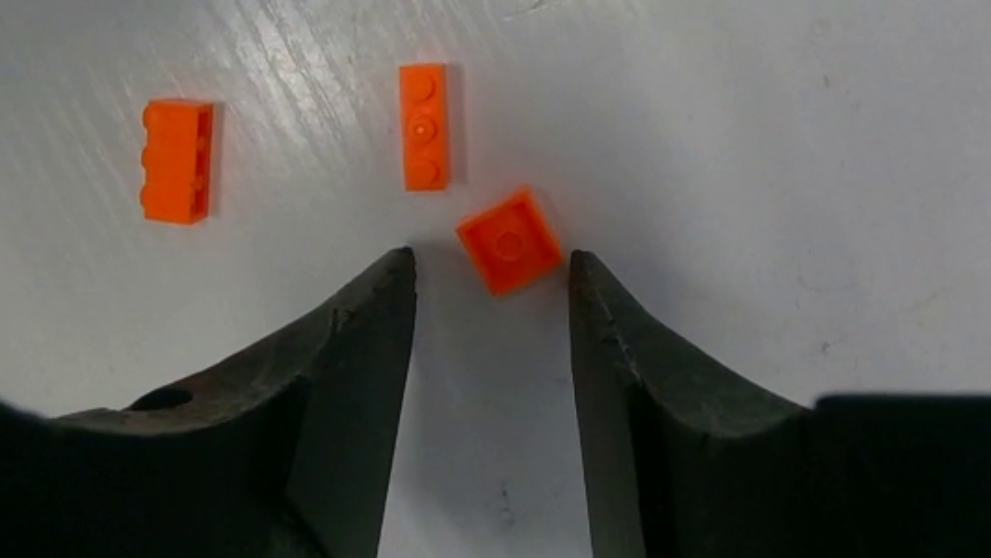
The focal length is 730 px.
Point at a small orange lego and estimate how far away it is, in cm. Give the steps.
Pixel: (422, 82)
Edge pixels: (422, 66), (428, 190)
Size in pixels = sqrt((428 - 422)^2 + (190 - 66)^2) = 124 px
Physical size: about 2.4 cm
Depth = focal length * physical size / size in pixels = 730 * 2.4 / 124 = 14.1 cm
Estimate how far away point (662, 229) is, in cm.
14.9
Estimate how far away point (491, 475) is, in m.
0.160
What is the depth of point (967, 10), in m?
0.140
